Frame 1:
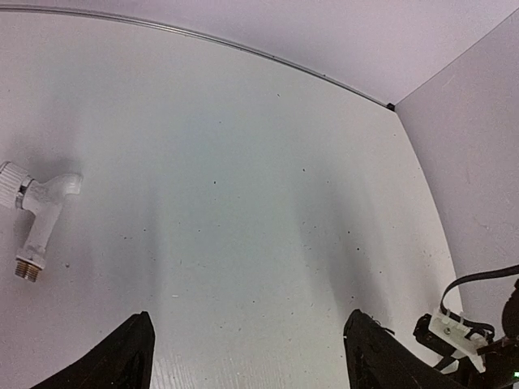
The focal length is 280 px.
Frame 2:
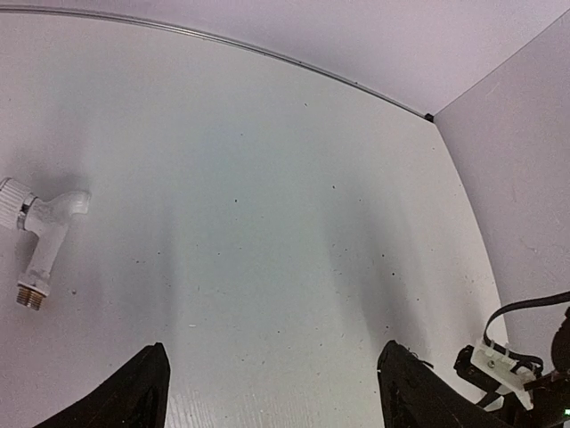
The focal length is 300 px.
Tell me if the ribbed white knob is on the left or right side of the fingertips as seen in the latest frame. left
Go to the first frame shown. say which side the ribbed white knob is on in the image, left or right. left
